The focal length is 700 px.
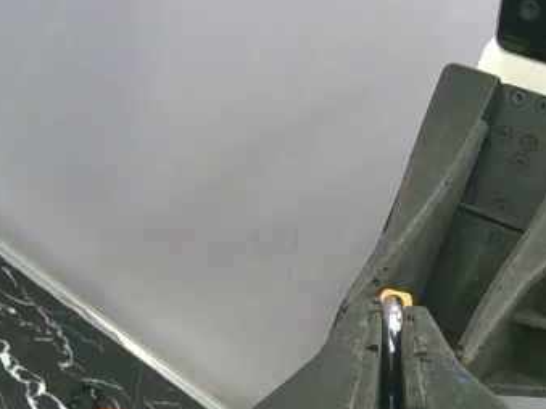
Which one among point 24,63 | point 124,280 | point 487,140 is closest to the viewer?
point 487,140

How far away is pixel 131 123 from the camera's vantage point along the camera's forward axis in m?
0.781

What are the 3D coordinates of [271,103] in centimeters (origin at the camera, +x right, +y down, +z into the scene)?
(0.2, -10.1, 72.0)

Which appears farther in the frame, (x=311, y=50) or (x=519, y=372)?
(x=311, y=50)

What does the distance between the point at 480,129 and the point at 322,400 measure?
0.564 ft

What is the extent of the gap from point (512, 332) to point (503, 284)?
2.8 cm

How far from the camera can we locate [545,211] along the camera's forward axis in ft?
0.694

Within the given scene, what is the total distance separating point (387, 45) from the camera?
2.173 ft

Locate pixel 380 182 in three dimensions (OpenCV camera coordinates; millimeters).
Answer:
(113, -22, 712)

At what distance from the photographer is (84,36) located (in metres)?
0.764

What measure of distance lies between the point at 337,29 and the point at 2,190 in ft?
1.464

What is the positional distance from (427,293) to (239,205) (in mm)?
532

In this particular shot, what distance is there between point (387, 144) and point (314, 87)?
91 millimetres

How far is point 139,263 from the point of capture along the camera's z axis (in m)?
0.847

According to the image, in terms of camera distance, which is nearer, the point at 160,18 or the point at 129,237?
the point at 160,18

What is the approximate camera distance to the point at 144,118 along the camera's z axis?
774 millimetres

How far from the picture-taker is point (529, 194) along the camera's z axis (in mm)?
240

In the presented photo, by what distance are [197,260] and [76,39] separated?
264 mm

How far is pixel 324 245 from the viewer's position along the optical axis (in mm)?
759

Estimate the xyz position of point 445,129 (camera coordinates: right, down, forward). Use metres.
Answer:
(0.061, -0.026, 0.240)

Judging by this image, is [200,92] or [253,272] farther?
[253,272]

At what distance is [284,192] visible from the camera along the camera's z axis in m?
0.751

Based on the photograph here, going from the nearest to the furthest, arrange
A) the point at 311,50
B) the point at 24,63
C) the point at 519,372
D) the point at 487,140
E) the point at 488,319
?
the point at 488,319 → the point at 519,372 → the point at 487,140 → the point at 311,50 → the point at 24,63
